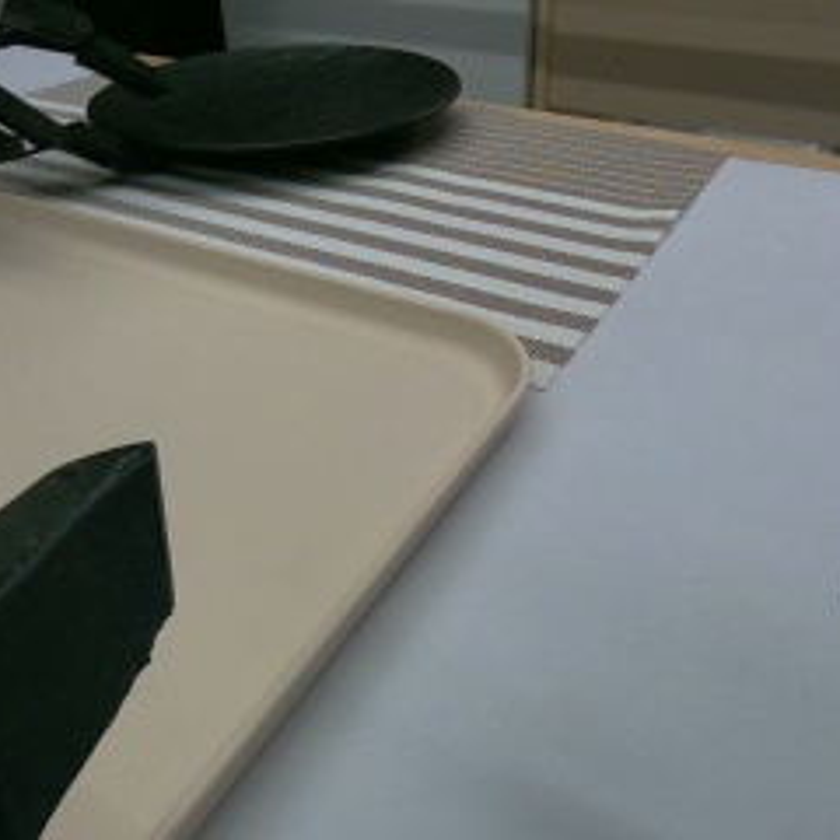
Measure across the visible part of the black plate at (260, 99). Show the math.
Physical size ~ 20.3 cm
Edges: (88, 112), (459, 87)
Size in pixels = sqrt((459 - 88)**2 + (112 - 87)**2) = 372 px
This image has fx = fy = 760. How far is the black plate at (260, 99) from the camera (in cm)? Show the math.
Distance from the camera = focal length * physical size / size in pixels = 760 * 20.3 / 372 = 41.5 cm
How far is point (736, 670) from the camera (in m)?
0.159
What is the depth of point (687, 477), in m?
0.206
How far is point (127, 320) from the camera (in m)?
0.270
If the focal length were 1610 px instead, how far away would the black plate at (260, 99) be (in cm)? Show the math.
Distance from the camera = focal length * physical size / size in pixels = 1610 * 20.3 / 372 = 87.9 cm
